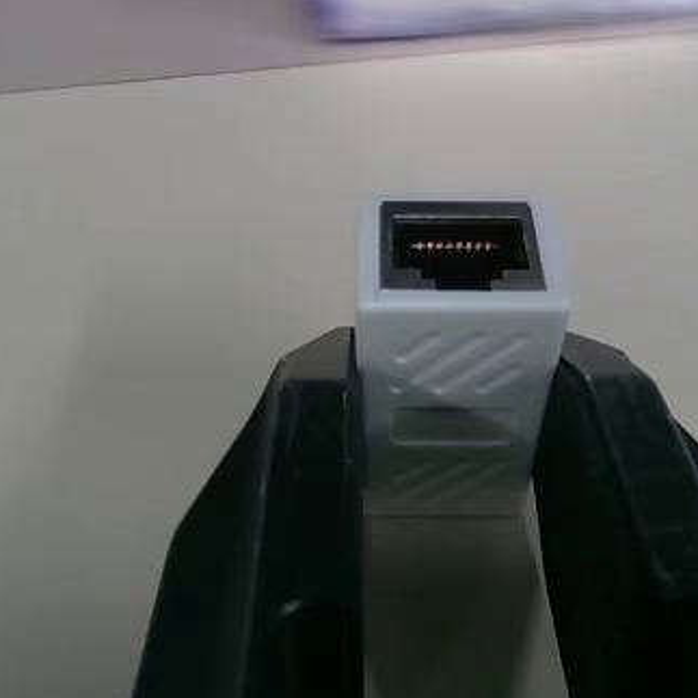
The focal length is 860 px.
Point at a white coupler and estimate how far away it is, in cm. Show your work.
Pixel: (457, 355)
Opposite edges: (357, 358), (558, 358)
Size in the image = 558 - 357 = 201 px
Physical size ≈ 1.9 cm
Depth = focal length · physical size / size in the image = 860 · 1.9 / 201 = 8.1 cm
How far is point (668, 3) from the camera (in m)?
0.169
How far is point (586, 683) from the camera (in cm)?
7.2
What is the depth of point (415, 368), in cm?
8.2
